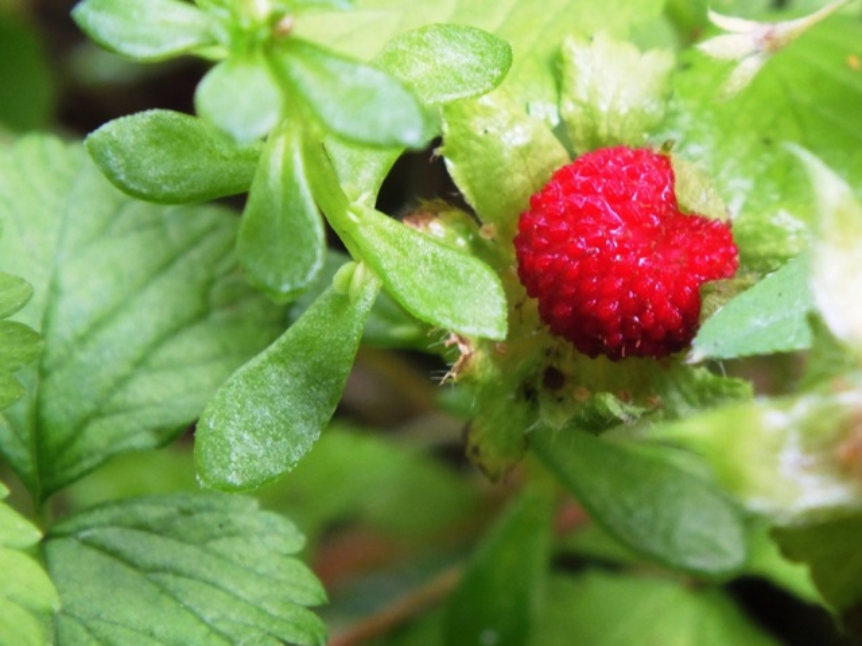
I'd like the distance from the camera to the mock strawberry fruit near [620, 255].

0.082 m

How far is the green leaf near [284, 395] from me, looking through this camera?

0.082 m

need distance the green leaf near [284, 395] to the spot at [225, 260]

0.018 m

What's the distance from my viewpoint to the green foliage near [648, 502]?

0.101 m

